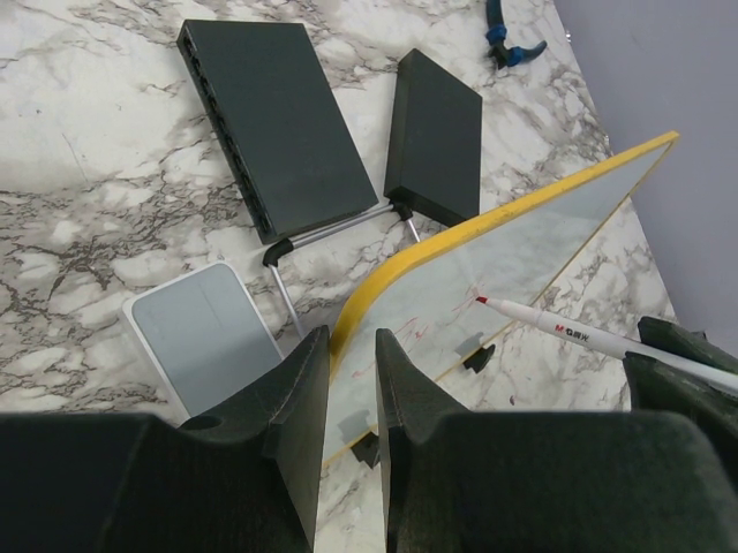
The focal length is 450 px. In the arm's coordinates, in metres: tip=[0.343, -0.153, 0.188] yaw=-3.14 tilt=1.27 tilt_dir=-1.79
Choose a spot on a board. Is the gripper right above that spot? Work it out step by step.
Board: at (509, 252)
Where the gripper would land: (352, 339)
Gap right in the picture ≈ 0.086 m
Gap up in the picture ≈ 0.052 m
Picture right, in the arm's axes = (cos(yaw), sin(yaw)) = (cos(-3.14), sin(-3.14)) = (-1.000, -0.002)
Picture up, in the arm's axes = (-sin(yaw), cos(yaw)) = (0.002, -1.000)
Move = gap right × picture right + gap up × picture up = 0.086 × (-1.000, -0.002) + 0.052 × (0.002, -1.000) = (-0.086, -0.052) m
Target = tip + move = (0.343, -0.153) + (-0.086, -0.052) = (0.257, -0.205) m
Length of the move = √((-0.086)² + (-0.052)²) = 0.100 m
Lined up (within 0.02 m)? 0.100 ≥ 0.02, so no
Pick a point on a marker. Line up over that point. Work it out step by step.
Marker: at (611, 345)
Where the gripper would land: (352, 339)
Gap right in the picture ≈ 0.113 m
Gap up in the picture ≈ 0.006 m
Picture right, in the arm's axes = (cos(yaw), sin(yaw)) = (cos(-3.14), sin(-3.14)) = (-1.000, -0.002)
Picture up, in the arm's axes = (-sin(yaw), cos(yaw)) = (0.002, -1.000)
Move = gap right × picture right + gap up × picture up = 0.113 × (-1.000, -0.002) + 0.006 × (0.002, -1.000) = (-0.113, -0.006) m
Target = tip + move = (0.343, -0.153) + (-0.113, -0.006) = (0.230, -0.159) m
Length of the move = √((-0.113)² + (-0.006)²) = 0.113 m
Lined up before moving (within 0.02 m)? 0.113 ≥ 0.02, so no
